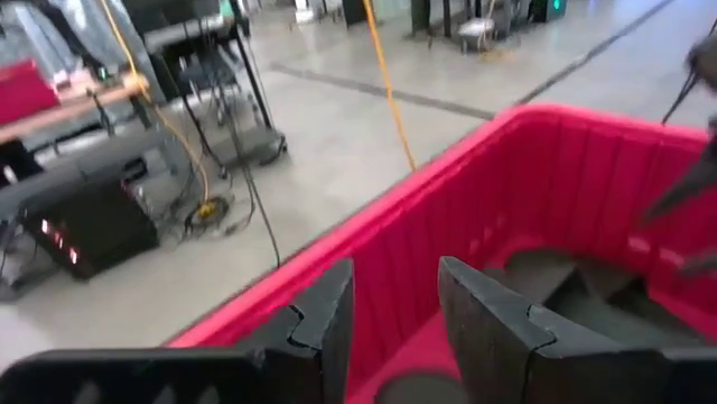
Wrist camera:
Of pixel x=314, y=34 and pixel x=320, y=266, the one farther from the camera is pixel x=314, y=34.
Measured from the camera, pixel x=227, y=198 is 8 feet away.
The camera sees pixel x=562, y=67 at a depth of 10 feet.
